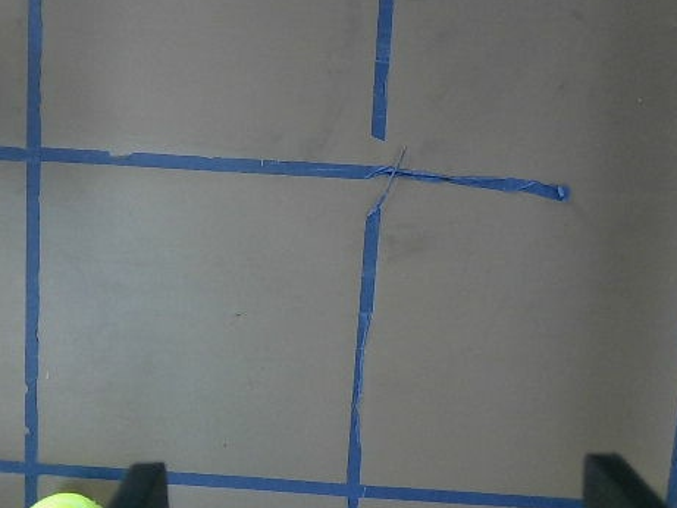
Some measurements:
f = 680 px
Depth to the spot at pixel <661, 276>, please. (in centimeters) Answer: 49.4 centimeters
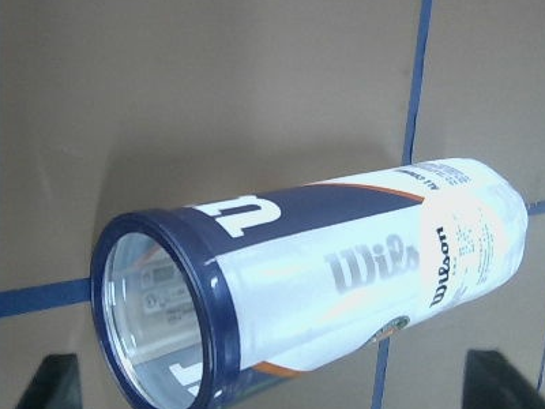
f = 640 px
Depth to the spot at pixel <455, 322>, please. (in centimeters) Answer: 44.9 centimeters
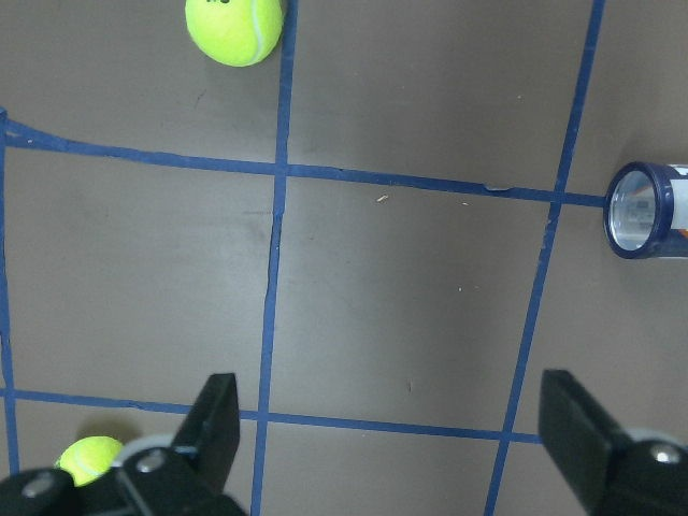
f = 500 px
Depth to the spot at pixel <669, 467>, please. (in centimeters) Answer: 9.3 centimeters
